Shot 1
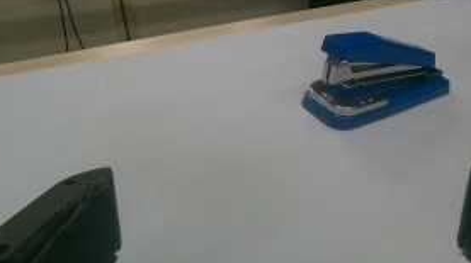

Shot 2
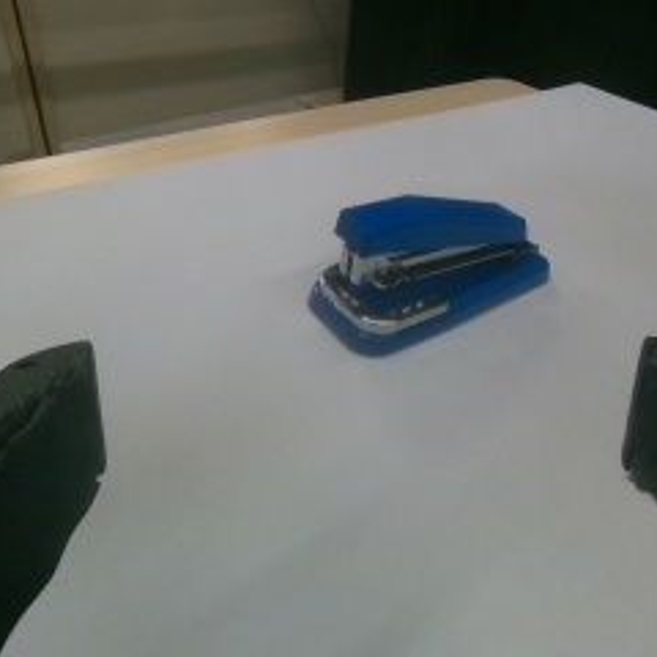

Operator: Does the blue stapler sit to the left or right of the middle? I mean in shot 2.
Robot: right
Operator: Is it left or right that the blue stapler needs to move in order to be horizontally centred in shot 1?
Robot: left
